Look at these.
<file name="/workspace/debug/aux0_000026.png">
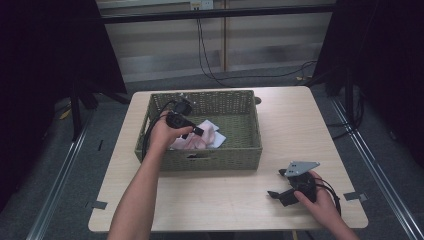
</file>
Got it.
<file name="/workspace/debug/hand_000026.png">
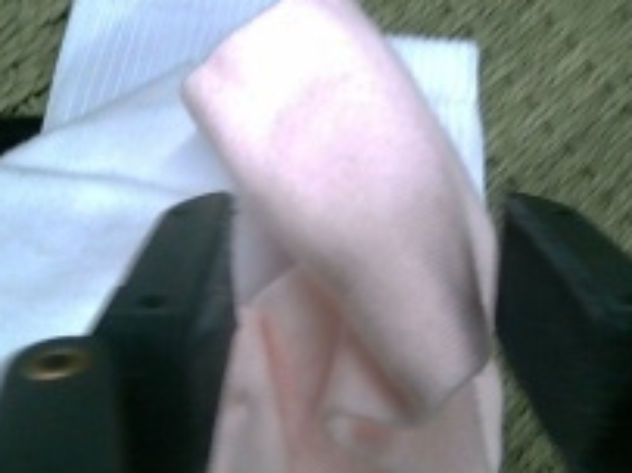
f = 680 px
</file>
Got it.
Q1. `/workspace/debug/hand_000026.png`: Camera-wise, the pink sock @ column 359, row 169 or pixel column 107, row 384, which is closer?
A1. Pixel column 107, row 384

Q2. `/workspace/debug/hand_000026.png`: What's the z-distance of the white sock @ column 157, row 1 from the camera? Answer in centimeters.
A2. 18.1 cm

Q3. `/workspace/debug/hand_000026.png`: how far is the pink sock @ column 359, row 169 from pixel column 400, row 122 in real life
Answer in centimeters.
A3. 0.9 cm

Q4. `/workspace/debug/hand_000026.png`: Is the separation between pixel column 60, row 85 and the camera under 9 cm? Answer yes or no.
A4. No

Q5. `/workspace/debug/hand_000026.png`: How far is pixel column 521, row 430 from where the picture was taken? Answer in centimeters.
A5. 19.1 cm

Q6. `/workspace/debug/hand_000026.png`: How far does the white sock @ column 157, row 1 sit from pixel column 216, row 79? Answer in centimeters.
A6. 8.8 cm

